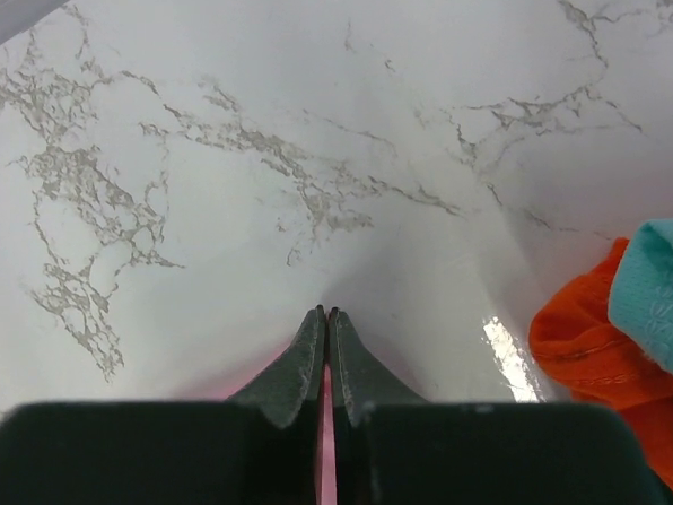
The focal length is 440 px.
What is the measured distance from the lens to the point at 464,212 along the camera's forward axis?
14.5cm

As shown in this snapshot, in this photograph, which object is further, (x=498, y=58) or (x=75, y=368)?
(x=75, y=368)

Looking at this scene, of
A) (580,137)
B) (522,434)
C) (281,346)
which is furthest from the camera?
(281,346)

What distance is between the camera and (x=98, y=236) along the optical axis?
0.170 m

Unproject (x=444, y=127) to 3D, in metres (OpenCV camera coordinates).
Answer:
(0.035, -0.041, 0.145)

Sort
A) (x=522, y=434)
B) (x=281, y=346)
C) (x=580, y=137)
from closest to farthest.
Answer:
1. (x=522, y=434)
2. (x=580, y=137)
3. (x=281, y=346)

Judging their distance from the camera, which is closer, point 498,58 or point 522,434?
point 522,434

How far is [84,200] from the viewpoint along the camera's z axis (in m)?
0.170

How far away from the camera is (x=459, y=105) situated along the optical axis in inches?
5.65

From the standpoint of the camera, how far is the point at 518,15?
0.139 m

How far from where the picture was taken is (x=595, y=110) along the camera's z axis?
13.6cm

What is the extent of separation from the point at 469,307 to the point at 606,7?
0.101 metres

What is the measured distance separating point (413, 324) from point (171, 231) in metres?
0.095

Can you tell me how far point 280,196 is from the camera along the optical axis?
156mm

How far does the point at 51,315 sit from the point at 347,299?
121 millimetres

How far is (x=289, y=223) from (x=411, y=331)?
0.056m

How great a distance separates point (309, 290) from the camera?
0.155 meters

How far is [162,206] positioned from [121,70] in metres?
0.053

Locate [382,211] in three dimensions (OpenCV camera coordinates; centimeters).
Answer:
(1.5, -1.4, 14.9)

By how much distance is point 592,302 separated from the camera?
4.54 inches

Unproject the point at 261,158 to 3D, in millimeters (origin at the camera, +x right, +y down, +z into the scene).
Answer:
(-27, -33, 156)

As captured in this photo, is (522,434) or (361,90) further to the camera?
(361,90)

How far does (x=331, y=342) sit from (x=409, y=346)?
1.66 inches
